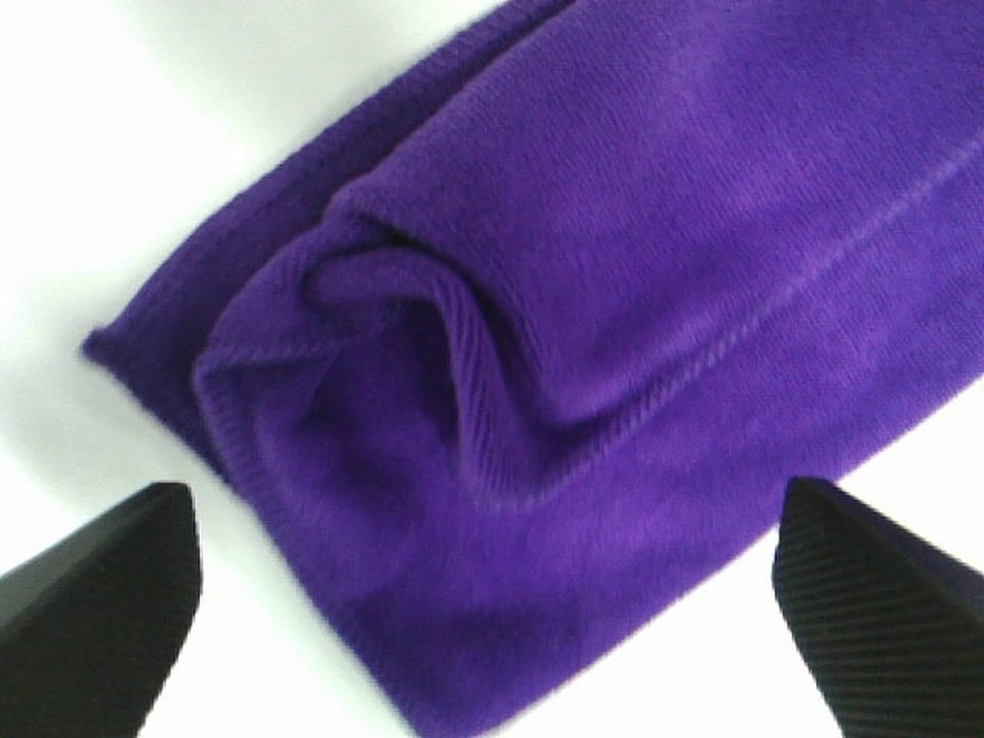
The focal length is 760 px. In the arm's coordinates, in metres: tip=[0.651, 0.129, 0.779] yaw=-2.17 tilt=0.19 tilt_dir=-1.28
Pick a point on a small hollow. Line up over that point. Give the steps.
Small hollow: pixel (409, 331)
Spot straight below the gripper: (458, 429)
Error right in the picture ≈ -0.011 m
Error up in the picture ≈ 0.019 m
Picture right, in the arm's axes = (cos(yaw), sin(yaw)) = (cos(-2.17), sin(-2.17)) = (-0.564, -0.826)
Picture up, in the arm's axes = (-sin(yaw), cos(yaw)) = (0.826, -0.564)
Move = error right · picture right + error up · picture up = -0.011 · (-0.564, -0.826) + 0.019 · (0.826, -0.564) = (0.022, -0.002) m
Goal = tip + move = (0.651, 0.129) + (0.022, -0.002) = (0.673, 0.127) m
Length of the move = √(0.022² + (-0.002)²) = 0.022 m
Lined up already (within 0.02 m)? 0.022 ≥ 0.02, so no
